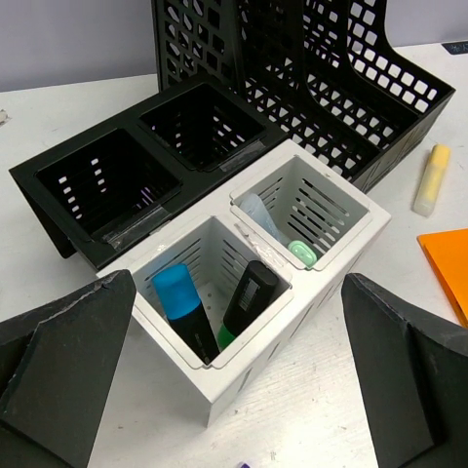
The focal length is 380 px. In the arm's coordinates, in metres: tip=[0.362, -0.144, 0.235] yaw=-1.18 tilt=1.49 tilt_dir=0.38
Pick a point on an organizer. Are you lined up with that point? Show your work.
Organizer: pixel (213, 238)
Spot straight below the gripper: (220, 352)
Gap right in the picture ≈ -0.009 m
Gap up in the picture ≈ 0.094 m
Picture right, in the arm's axes = (cos(yaw), sin(yaw)) = (cos(-1.18), sin(-1.18)) = (0.381, -0.925)
Picture up, in the arm's axes = (-sin(yaw), cos(yaw)) = (0.925, 0.381)
Move = gap right × picture right + gap up × picture up = -0.009 × (0.381, -0.925) + 0.094 × (0.925, 0.381) = (0.084, 0.044) m
Target = tip + move = (0.362, -0.144) + (0.084, 0.044) = (0.446, -0.100) m
Distance to move = √(0.084² + 0.044²) = 0.095 m
Lined up (within 0.02 m)? 0.095 ≥ 0.02, so no
